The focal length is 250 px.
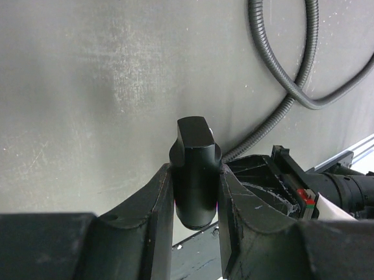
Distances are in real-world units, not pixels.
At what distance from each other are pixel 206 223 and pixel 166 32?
164 millimetres

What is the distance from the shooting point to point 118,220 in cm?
7.3

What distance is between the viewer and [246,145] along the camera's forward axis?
33.6cm

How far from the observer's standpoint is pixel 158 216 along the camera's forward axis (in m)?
0.081

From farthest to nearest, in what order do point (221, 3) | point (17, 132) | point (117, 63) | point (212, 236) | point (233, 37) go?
point (212, 236) → point (233, 37) → point (221, 3) → point (117, 63) → point (17, 132)

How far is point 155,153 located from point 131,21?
0.123m

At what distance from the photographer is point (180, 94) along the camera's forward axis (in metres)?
0.252

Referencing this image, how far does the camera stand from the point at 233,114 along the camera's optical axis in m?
0.309

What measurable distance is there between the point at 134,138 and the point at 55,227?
0.207 meters

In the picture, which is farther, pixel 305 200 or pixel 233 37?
pixel 233 37

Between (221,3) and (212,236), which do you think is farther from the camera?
(212,236)

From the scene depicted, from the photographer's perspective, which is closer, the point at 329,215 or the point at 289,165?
the point at 329,215

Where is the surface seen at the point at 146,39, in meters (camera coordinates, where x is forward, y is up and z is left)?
(0.212, 0.084, 0.034)

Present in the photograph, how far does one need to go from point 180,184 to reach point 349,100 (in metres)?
0.527

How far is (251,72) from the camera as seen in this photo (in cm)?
30.2

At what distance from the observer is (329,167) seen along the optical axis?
535mm

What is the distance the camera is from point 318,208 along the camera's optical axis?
20.2cm

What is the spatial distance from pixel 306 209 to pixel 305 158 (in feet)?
0.973

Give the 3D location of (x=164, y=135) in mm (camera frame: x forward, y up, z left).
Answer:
(257, 4, 22)

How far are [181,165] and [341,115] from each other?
1.696 feet

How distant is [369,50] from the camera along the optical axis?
1.601 ft

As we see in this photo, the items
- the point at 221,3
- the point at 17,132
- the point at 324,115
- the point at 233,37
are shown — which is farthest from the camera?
the point at 324,115

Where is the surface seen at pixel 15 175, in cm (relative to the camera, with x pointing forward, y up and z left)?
(18.8, -2.6, 12.6)
